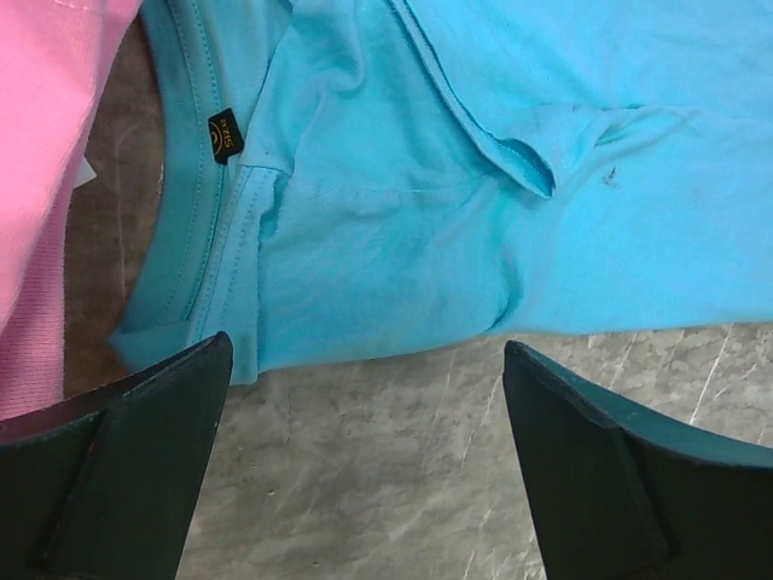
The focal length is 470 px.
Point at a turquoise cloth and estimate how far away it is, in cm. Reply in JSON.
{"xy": [460, 169], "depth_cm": 21.6}
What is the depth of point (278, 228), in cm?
18.4
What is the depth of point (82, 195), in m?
0.17
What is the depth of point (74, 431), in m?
0.07
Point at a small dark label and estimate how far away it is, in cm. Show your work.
Location: (224, 132)
Edges: (221, 112), (230, 156)
Size in the image = √((230 − 221)² + (156 − 112)²) = 45 px
Physical size ≈ 1.7 cm
Distance from the camera = focal length × physical size ÷ size in the image = 470 × 1.7 ÷ 45 = 17.8 cm
